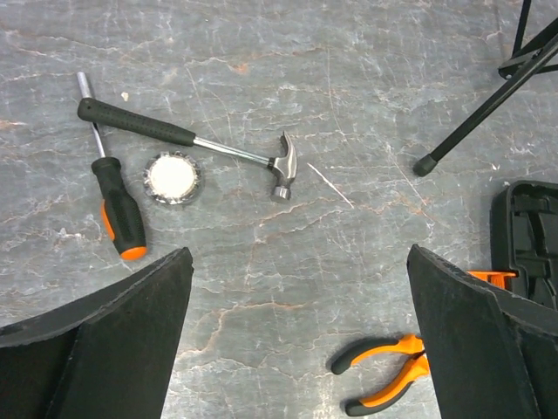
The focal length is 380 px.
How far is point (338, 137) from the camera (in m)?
0.43
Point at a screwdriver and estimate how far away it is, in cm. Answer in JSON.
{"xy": [121, 213], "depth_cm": 32.3}
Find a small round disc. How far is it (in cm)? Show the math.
Pixel: (173, 174)
Endpoints: (144, 178), (200, 178)
Size in pixels = 200 − 144 = 56 px
True size ≈ 5.1 cm
Depth = focal length × true size ÷ size in pixels = 380 × 5.1 ÷ 56 = 34.6 cm
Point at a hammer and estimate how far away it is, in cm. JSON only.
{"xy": [98, 113], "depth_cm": 34.8}
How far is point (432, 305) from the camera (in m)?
0.12
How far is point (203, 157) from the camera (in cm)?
38.5
